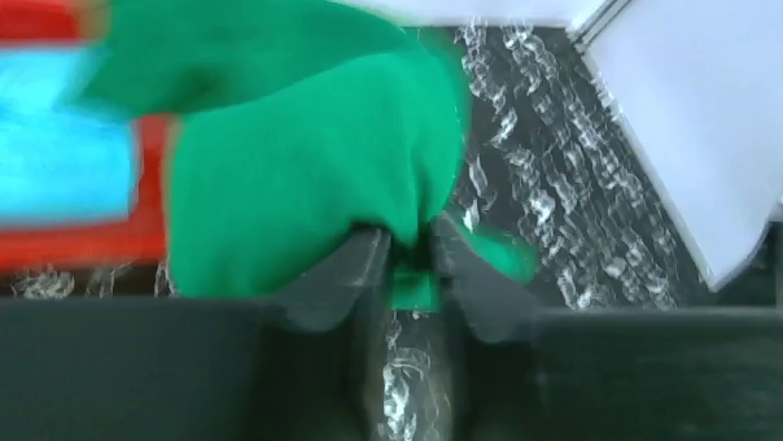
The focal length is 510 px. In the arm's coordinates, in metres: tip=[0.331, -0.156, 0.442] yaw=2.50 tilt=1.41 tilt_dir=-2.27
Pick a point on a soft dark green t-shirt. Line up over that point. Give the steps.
Soft dark green t-shirt: pixel (311, 161)
Going straight down, the gripper lands at: (410, 218)
Error right in the picture ≈ -0.034 m
Error up in the picture ≈ 0.005 m
Picture right, in the arm's axes = (cos(yaw), sin(yaw)) = (cos(2.50), sin(2.50)) = (-0.801, 0.598)
Picture up, in the arm's axes = (-sin(yaw), cos(yaw)) = (-0.598, -0.801)
Move = error right · picture right + error up · picture up = -0.034 · (-0.801, 0.598) + 0.005 · (-0.598, -0.801) = (0.024, -0.024) m
New position = tip + move = (0.331, -0.156) + (0.024, -0.024) = (0.355, -0.180) m
Distance to move = √(0.024² + (-0.024)²) = 0.034 m
Lined up before the move (within 0.02 m)? 0.034 ≥ 0.02, so no
